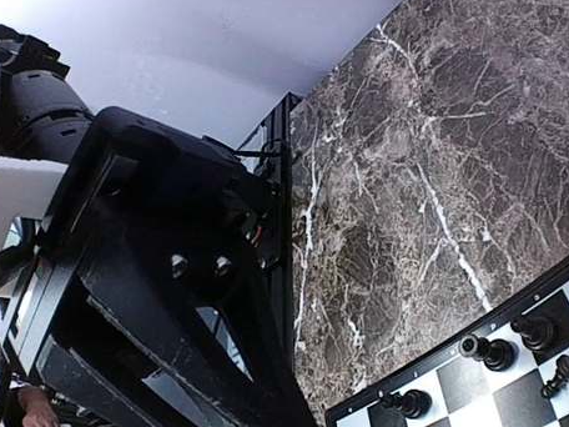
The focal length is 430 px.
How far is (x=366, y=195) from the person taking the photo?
406 millimetres

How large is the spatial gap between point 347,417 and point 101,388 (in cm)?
22.9

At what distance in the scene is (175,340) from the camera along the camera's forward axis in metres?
0.10

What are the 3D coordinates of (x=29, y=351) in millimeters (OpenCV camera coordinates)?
(-82, 43, 116)

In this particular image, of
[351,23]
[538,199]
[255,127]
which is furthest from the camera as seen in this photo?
[255,127]

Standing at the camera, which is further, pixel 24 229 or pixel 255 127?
pixel 255 127

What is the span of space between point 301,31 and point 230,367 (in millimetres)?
570

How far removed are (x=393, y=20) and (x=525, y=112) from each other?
276 millimetres

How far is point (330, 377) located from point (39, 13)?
64.1 centimetres

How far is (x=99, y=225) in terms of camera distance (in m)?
0.11

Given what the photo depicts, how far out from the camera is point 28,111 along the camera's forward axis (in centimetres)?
15.5

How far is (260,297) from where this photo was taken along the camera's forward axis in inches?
5.60

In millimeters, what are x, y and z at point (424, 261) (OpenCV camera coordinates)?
(107, 36, 312)

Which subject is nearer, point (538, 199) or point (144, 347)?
point (144, 347)

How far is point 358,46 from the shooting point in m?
0.55

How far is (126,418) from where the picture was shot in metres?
0.11

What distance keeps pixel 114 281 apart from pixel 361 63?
0.49m

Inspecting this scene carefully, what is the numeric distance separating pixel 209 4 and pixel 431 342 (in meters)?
0.52

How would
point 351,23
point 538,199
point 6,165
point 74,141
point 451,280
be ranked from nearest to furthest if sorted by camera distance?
point 6,165 < point 74,141 < point 538,199 < point 451,280 < point 351,23

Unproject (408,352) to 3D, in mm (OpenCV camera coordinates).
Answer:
(90, 100, 290)

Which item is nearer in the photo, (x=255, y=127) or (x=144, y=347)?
(x=144, y=347)

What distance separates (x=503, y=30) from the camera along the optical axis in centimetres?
32.7

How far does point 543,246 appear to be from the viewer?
0.23 meters
